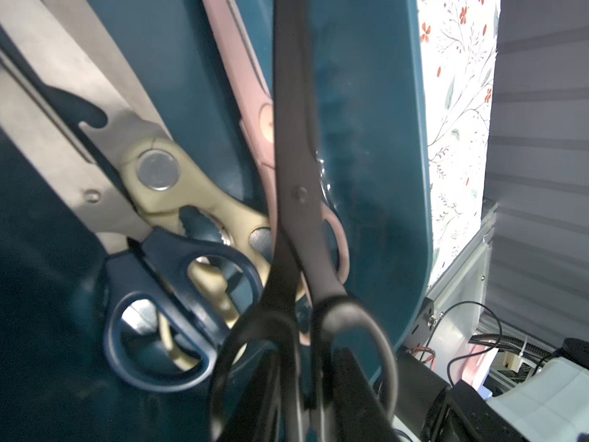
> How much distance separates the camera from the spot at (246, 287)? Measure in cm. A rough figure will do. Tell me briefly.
It's 15 cm away.
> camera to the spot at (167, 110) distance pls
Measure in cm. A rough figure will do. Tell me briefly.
The spot at (167, 110) sits about 10 cm away.
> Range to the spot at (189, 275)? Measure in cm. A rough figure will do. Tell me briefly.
Approximately 11 cm.
